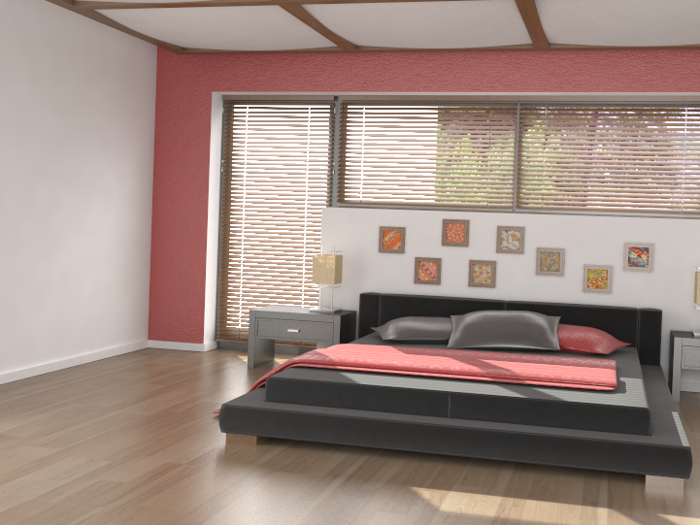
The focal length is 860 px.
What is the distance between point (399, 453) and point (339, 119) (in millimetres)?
3473

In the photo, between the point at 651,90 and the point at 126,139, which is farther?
the point at 126,139

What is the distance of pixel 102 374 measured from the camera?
598cm

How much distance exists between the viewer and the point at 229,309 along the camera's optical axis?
7.19 metres

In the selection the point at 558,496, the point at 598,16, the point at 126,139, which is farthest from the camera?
the point at 126,139

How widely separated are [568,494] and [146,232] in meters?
4.56

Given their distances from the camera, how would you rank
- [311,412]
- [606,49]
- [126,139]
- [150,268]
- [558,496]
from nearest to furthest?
1. [558,496]
2. [311,412]
3. [606,49]
4. [126,139]
5. [150,268]

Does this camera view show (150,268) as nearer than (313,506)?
No

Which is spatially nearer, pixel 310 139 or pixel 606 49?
pixel 606 49

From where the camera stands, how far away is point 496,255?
246 inches

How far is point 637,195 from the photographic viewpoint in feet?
20.4

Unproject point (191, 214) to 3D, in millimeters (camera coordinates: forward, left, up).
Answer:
(7082, 1280, 388)

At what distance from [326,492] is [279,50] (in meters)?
3.93

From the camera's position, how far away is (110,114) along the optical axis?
21.4 feet

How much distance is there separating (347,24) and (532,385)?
261 centimetres

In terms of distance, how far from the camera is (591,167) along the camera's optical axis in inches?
248

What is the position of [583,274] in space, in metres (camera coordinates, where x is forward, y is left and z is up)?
(6.07, -1.67, -0.08)

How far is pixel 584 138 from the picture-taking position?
20.7 ft

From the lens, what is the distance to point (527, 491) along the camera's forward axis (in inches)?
141

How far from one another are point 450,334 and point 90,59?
3224mm

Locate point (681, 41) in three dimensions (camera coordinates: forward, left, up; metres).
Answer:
(5.41, -2.14, 1.43)

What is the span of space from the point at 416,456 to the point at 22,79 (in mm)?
3514

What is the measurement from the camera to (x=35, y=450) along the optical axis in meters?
4.05
